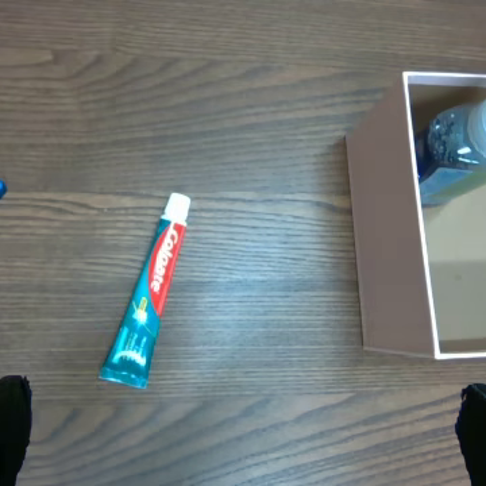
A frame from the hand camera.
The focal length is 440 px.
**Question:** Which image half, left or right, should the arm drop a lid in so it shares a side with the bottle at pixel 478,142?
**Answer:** right

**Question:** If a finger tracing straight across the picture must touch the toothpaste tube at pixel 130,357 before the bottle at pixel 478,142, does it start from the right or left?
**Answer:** left

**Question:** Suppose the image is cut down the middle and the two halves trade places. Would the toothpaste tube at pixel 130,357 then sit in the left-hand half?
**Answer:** no

